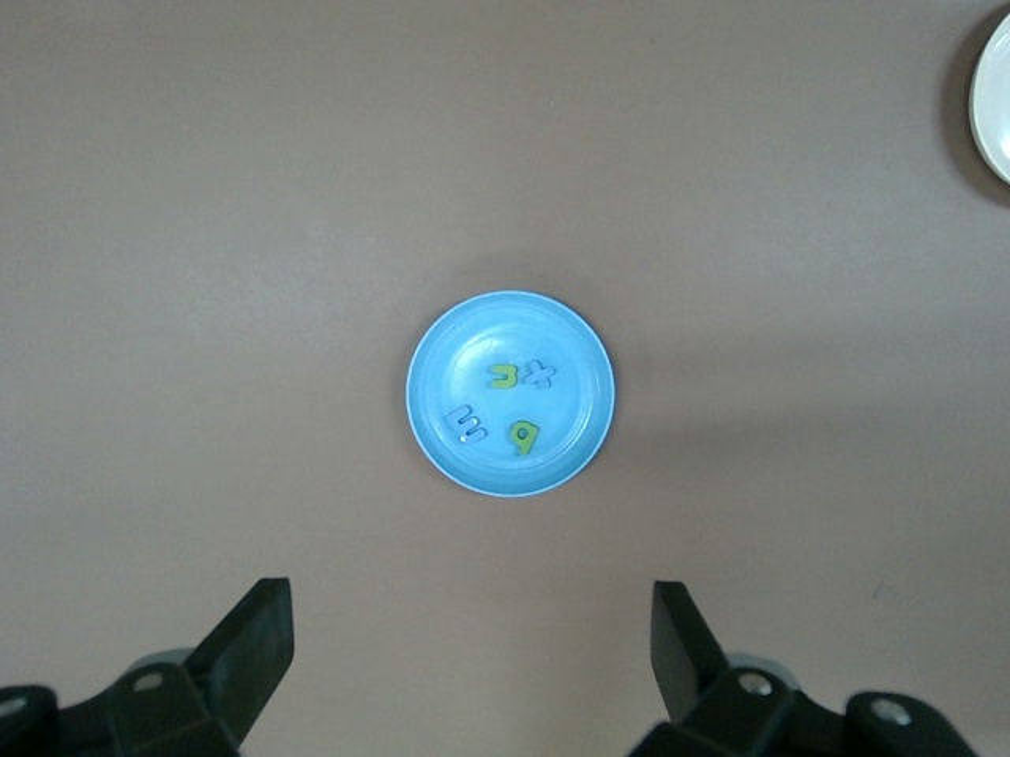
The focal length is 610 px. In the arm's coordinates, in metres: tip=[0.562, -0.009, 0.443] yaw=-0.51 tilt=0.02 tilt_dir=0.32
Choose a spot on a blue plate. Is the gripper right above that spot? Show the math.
Blue plate: at (510, 377)
Spot straight below the gripper: (495, 413)
Error right in the image ≈ 0.015 m
Error up in the image ≈ 0.036 m
Image right, in the arm's axes = (cos(yaw), sin(yaw)) = (cos(-0.51), sin(-0.51)) = (0.873, -0.488)
Image up, in the arm's axes = (-sin(yaw), cos(yaw)) = (0.488, 0.873)
Move = error right · image right + error up · image up = 0.015 · (0.873, -0.488) + 0.036 · (0.488, 0.873) = (0.031, 0.024) m
Goal = tip + move = (0.562, -0.009) + (0.031, 0.024) = (0.593, 0.015) m
Distance to move = √(0.031² + 0.024²) = 0.039 m
Lined up (within 0.02 m)? 0.039 ≥ 0.02, so no
